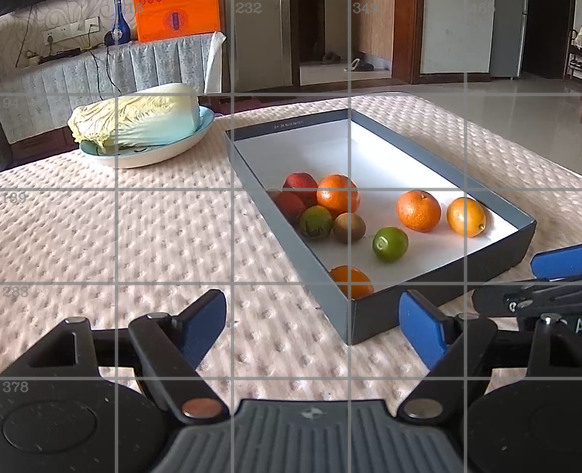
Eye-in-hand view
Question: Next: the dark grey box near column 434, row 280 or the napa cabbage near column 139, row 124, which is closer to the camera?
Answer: The dark grey box

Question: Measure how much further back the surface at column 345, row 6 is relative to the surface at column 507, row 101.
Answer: Around 76 centimeters

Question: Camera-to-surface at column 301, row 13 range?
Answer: Around 309 centimeters

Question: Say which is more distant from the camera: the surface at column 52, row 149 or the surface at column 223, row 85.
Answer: The surface at column 223, row 85

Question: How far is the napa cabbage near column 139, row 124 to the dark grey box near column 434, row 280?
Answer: Around 42 centimeters

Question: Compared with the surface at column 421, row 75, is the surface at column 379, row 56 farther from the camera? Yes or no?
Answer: Yes

